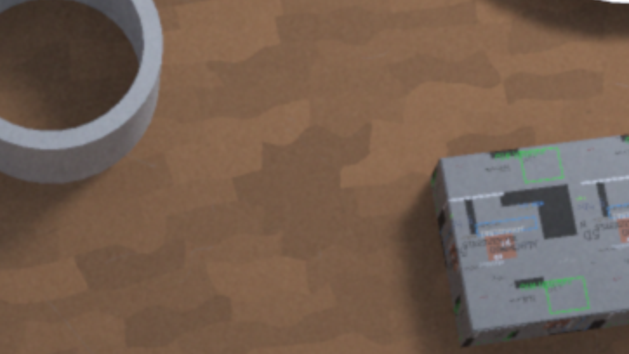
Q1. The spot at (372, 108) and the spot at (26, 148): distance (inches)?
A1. Between the spot at (372, 108) and the spot at (26, 148), the distance is 6.2 in.

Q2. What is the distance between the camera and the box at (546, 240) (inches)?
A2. Measured from the camera, the box at (546, 240) is 37.4 in away.

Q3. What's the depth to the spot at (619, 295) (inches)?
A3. From where the picture was taken, the spot at (619, 295) is about 37.2 in away.

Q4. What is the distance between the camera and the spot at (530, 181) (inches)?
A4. Relative to the camera, the spot at (530, 181) sits at a depth of 37.7 in.

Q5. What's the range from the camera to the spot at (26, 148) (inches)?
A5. The scene depth at the spot at (26, 148) is 36.3 in.

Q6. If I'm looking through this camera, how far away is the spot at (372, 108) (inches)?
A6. The spot at (372, 108) lies at roughly 39.0 in from the camera.

